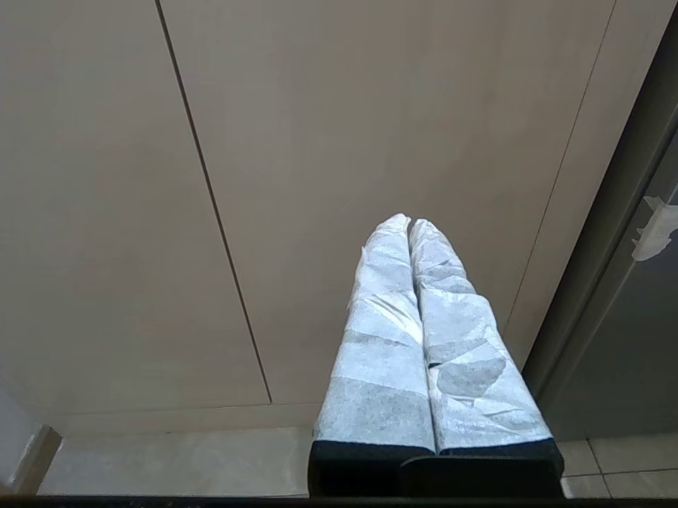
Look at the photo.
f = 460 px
Between the surface at <140, 384> and the surface at <390, 147>, the distance is 682 mm.
The distance from the camera to the surface at <619, 463> comes out to 949 mm.
The additional distance from the camera to the surface at <184, 470>, beyond the surface at <390, 147>, is 433 mm.
